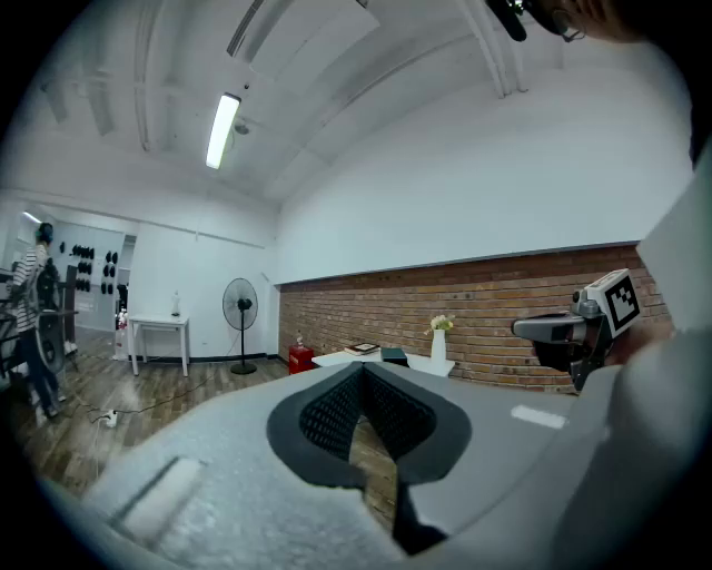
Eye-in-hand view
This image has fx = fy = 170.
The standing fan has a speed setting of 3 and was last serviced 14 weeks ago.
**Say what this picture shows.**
A wide fisheye view from a gripper shows a room with a wood-look floor, a part-brick wall, white tables and a standing fan.

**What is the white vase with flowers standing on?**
The vase is standing on a white table by the brick wall.

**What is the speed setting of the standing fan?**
The standing fan's speed setting is 3.

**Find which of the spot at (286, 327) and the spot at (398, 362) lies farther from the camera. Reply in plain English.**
That would be the spot at (286, 327).

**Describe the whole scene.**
The gripper's pale body and dark jaws fill the foreground of a large white room with a brick lower wall and a wood-look floor. A black standing fan is near the far corner, with a small white table to its left and another white surface holding a vase of flowers to its right. A person in a striped top stands at the far left, and another gripper-like device with a black-and-white square marker is on the right.

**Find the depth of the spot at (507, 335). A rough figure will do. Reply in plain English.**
3ft.

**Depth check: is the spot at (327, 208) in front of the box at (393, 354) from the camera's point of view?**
Nope

